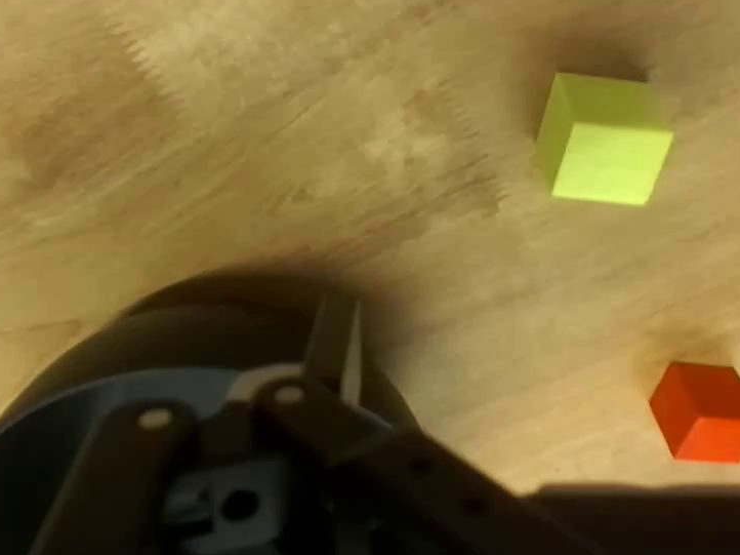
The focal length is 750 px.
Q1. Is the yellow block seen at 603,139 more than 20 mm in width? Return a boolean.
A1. True

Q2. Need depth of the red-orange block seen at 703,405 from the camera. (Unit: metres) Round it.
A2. 0.32 m

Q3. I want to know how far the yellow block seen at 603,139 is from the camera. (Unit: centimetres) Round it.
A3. 24 cm

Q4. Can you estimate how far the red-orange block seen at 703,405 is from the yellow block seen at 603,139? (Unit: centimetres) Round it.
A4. 14 cm

